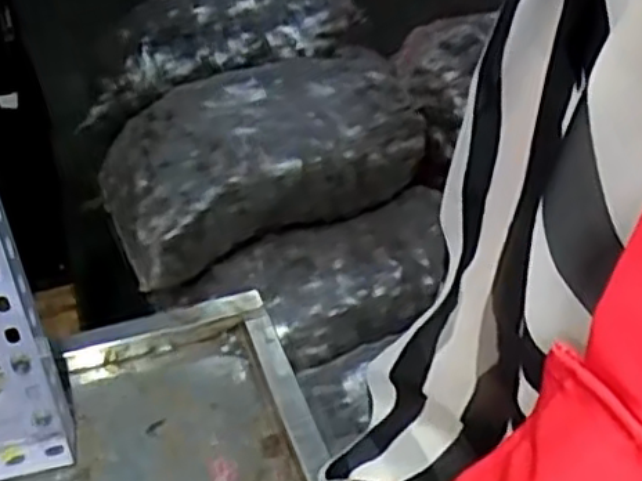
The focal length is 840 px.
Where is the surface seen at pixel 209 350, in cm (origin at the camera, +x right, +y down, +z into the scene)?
(-8.2, 8.1, 61.1)

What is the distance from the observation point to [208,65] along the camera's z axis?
1525mm

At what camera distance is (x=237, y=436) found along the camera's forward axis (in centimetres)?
55.3

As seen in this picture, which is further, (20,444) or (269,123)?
(269,123)

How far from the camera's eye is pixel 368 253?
137.0 cm

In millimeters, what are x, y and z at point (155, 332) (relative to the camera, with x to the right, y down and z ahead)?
(-121, 67, 607)

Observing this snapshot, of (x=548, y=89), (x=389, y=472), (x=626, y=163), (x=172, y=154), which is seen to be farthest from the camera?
(x=172, y=154)

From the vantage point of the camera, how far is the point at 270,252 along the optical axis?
1369 millimetres

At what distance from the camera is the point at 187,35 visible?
4.889ft

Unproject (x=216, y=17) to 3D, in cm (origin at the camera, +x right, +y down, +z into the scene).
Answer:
(-18.9, -40.4, 152.4)

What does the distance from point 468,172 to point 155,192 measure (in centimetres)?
105.8

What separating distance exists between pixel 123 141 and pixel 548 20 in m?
1.166

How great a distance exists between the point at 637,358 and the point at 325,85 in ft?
3.972

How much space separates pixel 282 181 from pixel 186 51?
0.357 meters

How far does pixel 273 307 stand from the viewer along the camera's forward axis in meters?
1.332

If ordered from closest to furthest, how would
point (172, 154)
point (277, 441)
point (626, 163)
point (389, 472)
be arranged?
point (626, 163) < point (389, 472) < point (277, 441) < point (172, 154)

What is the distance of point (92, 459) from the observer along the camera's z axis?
531 millimetres

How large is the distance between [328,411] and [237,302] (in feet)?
1.925

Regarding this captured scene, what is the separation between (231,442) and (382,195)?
3.012 ft

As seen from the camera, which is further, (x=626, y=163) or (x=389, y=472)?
(x=389, y=472)

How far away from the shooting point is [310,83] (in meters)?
1.368

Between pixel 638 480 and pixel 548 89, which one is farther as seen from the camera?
pixel 548 89

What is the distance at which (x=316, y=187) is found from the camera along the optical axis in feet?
4.337
